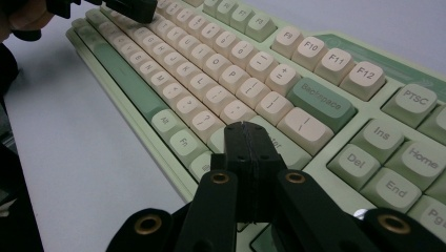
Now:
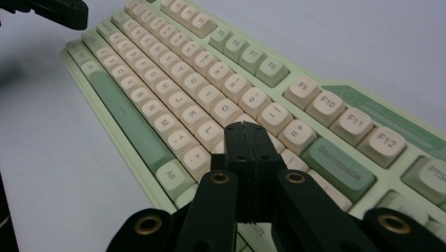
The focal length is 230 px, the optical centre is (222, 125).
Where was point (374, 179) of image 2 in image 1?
[356, 110]
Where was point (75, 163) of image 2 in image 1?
[80, 126]
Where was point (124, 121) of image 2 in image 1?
[123, 80]
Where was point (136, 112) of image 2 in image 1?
[134, 73]
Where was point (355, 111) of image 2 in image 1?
[336, 51]
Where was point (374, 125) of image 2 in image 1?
[356, 64]
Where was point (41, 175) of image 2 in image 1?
[49, 138]
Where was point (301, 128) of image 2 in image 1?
[285, 71]
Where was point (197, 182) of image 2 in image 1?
[189, 126]
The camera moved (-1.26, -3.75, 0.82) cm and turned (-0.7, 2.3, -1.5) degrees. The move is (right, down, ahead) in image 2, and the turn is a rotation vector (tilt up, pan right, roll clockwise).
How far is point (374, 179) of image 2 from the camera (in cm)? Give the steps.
In image 1: (356, 110)
Lens distortion: small
Without the rotation = (356, 110) rotated by (0.7, -2.3, 1.5) degrees = (344, 111)
Disparity in y = 111 - 179 = -68 px
Pixels from centre = 111 - 125 = -14 px
Depth = (focal length * move down - pixels from centre * move ahead) / disparity = (230 * (-3.75) - (-14) * 0.82) / (-68) = (-862.5 - (-11.48)) / (-68) = -851.02 / (-68) = 12.5 cm
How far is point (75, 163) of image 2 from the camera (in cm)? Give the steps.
In image 1: (80, 126)
Lens distortion: small
Without the rotation = (80, 126) rotated by (0.7, -2.3, 1.5) degrees = (67, 119)
Disparity in y = 119 - 163 = -44 px
Pixels from centre = 119 - 125 = -6 px
Depth = (focal length * move down - pixels from centre * move ahead) / disparity = (230 * (-3.75) - (-6) * 0.82) / (-44) = (-862.5 - (-4.92)) / (-44) = -857.58 / (-44) = 19.5 cm
